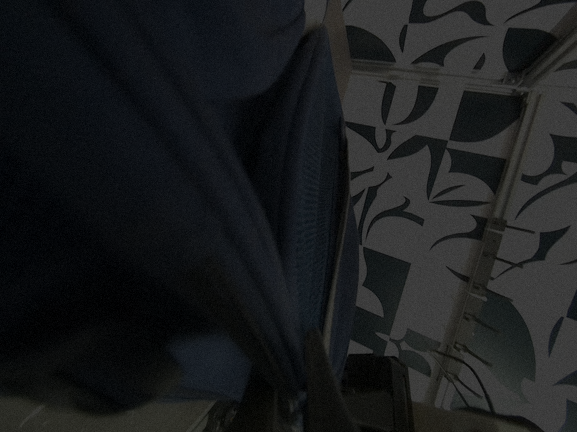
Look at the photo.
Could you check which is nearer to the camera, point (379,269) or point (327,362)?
Point (327,362).

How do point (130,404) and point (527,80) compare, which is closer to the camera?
Point (130,404).

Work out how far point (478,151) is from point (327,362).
761 millimetres.

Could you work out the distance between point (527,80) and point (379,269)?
550 millimetres.

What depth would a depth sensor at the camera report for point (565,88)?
557 millimetres.

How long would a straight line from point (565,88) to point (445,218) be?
373 millimetres.

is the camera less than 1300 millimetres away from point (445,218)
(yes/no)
Yes.

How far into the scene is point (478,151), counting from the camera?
630 millimetres.

